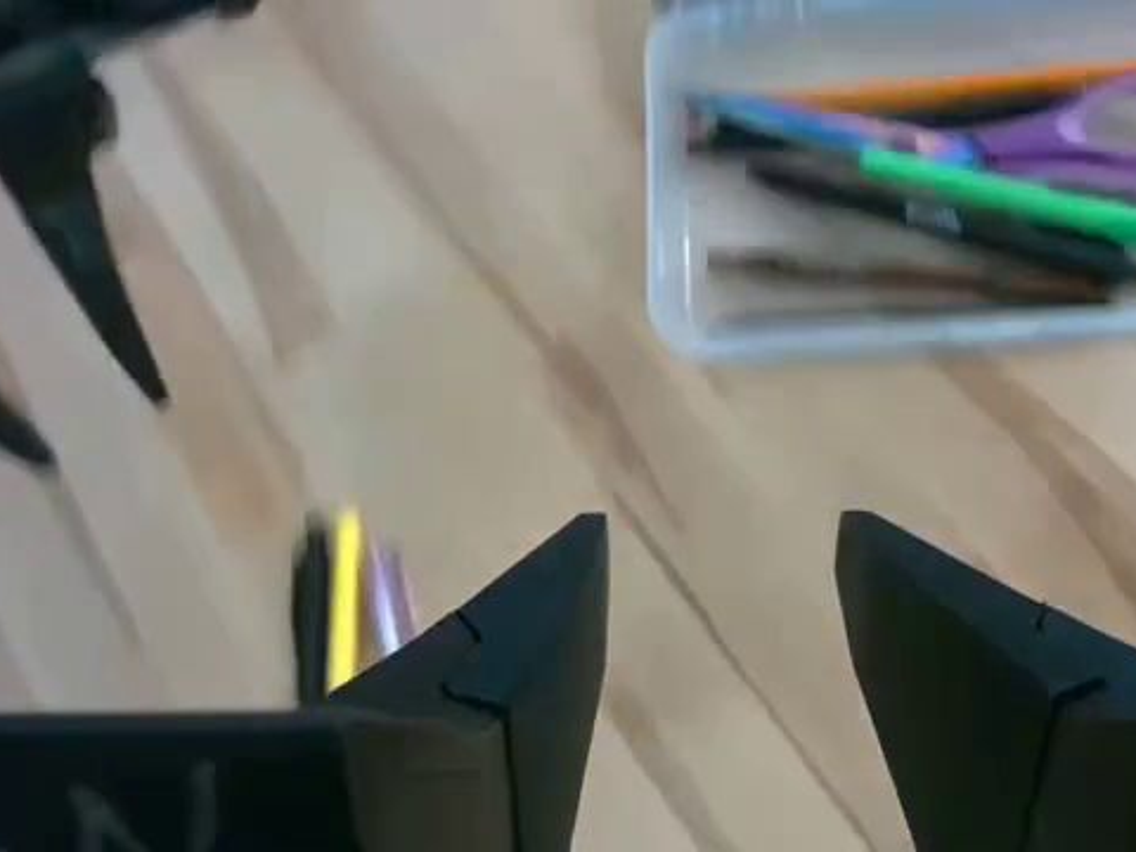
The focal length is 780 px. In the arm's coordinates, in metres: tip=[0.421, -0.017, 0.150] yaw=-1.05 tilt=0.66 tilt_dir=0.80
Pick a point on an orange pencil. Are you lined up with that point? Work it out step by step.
Orange pencil: pixel (893, 93)
Where the gripper would land if lowered vertically: (800, 607)
Offset right in the picture ≈ 0.044 m
Offset up in the picture ≈ 0.191 m
Picture right, in the arm's axes = (cos(yaw), sin(yaw)) = (cos(-1.05), sin(-1.05)) = (0.498, -0.867)
Picture up, in the arm's axes = (-sin(yaw), cos(yaw)) = (0.867, 0.498)
Move = offset right * picture right + offset up * picture up = 0.044 * (0.498, -0.867) + 0.191 * (0.867, 0.498) = (0.188, 0.057) m
Goal = tip + move = (0.421, -0.017) + (0.188, 0.057) = (0.609, 0.040) m
Length of the move = sqrt(0.188^2 + 0.057^2) = 0.196 m
Lined up (within 0.02 m)? 0.196 >= 0.02, so no
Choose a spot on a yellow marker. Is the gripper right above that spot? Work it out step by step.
Yellow marker: pixel (346, 524)
Where the gripper would land if lowered vertically: (800, 607)
Offset right in the picture ≈ -0.171 m
Offset up in the picture ≈ 0.031 m
Picture right, in the arm's axes = (cos(yaw), sin(yaw)) = (cos(-1.05), sin(-1.05)) = (0.498, -0.867)
Picture up, in the arm's axes = (-sin(yaw), cos(yaw)) = (0.867, 0.498)
Move = offset right * picture right + offset up * picture up = -0.171 * (0.498, -0.867) + 0.031 * (0.867, 0.498) = (-0.058, 0.164) m
Goal = tip + move = (0.421, -0.017) + (-0.058, 0.164) = (0.363, 0.147) m
Length of the move = sqrt((-0.058)^2 + 0.164^2) = 0.174 m
Lined up (within 0.02 m)? 0.174 >= 0.02, so no
